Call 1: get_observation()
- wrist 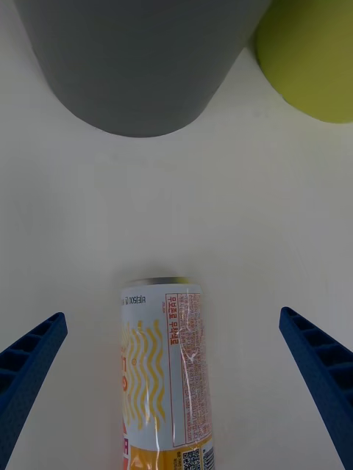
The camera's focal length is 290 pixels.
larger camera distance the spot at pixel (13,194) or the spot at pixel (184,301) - the spot at pixel (13,194)
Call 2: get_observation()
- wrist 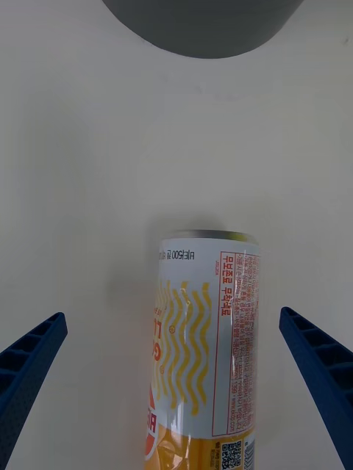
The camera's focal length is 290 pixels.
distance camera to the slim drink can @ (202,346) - 12.3 cm
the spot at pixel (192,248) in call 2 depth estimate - 13.0 cm
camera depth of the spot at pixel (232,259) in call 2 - 12.9 cm
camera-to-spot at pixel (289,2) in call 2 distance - 16.8 cm
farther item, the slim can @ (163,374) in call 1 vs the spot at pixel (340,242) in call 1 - the spot at pixel (340,242) in call 1
